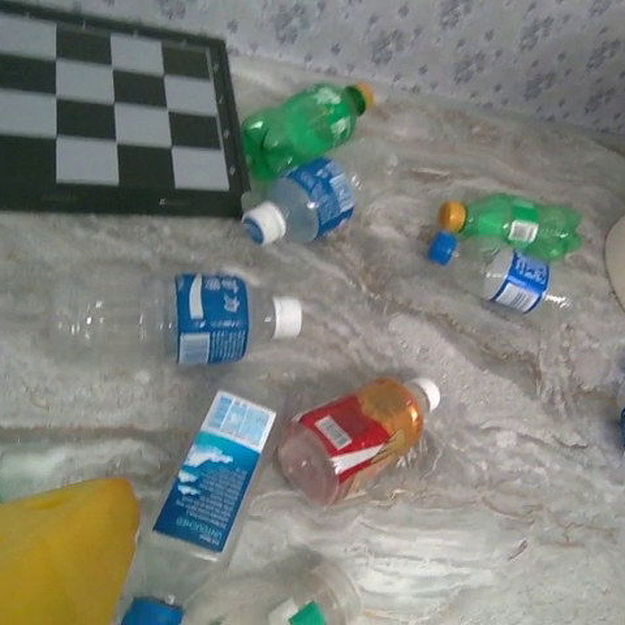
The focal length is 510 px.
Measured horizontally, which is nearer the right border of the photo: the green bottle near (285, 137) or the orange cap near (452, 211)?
The orange cap
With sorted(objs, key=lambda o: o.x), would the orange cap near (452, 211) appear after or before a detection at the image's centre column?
After
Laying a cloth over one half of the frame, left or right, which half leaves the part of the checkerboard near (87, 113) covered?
Left
